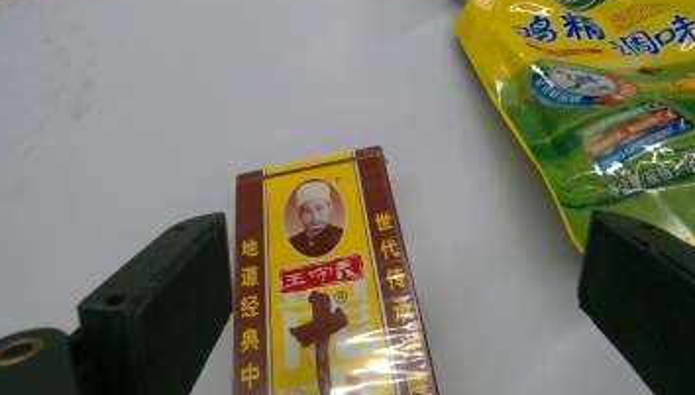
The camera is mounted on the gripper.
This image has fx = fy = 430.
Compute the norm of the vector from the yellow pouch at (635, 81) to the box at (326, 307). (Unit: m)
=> 0.153 m
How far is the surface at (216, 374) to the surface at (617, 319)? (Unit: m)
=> 0.127 m
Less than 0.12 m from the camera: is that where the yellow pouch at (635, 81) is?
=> no
